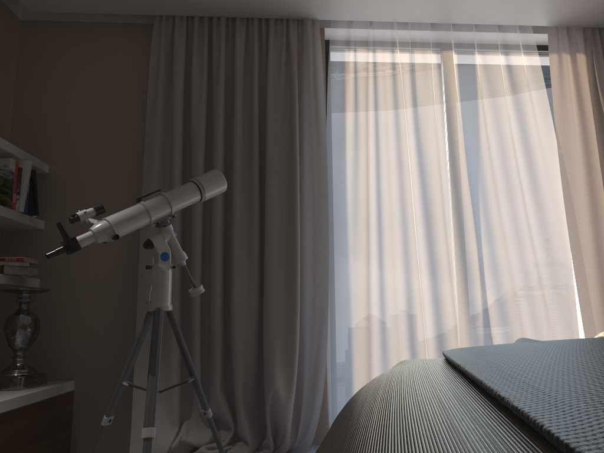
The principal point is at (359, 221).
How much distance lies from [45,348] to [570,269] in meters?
3.02

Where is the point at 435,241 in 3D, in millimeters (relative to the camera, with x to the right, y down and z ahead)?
(443, 118, 3029)

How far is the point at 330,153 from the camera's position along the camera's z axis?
3096mm

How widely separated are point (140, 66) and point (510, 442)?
329 centimetres

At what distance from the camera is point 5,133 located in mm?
2956

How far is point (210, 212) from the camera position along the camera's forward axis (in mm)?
2941

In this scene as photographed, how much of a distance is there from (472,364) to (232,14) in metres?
2.91

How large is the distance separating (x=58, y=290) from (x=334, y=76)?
2.00 m

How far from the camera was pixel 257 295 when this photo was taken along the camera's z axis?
280 centimetres

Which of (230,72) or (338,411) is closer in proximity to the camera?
(338,411)

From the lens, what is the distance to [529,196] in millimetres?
3222

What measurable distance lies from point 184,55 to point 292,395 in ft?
6.69

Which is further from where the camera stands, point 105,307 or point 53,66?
point 53,66

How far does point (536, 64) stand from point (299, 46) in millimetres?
1522

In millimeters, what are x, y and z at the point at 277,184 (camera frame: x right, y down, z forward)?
(-461, -206, 2932)

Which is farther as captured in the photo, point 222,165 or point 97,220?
point 222,165

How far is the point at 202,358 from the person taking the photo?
109 inches

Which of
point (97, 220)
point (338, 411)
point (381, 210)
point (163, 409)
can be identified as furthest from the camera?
point (381, 210)

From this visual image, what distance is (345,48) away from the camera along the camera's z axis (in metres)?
3.22

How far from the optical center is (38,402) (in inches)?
95.2

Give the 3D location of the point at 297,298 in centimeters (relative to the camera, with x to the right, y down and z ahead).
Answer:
(-33, 41, 276)

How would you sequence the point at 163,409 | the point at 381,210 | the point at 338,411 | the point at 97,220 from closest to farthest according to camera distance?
1. the point at 97,220
2. the point at 163,409
3. the point at 338,411
4. the point at 381,210

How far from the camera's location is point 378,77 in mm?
3197
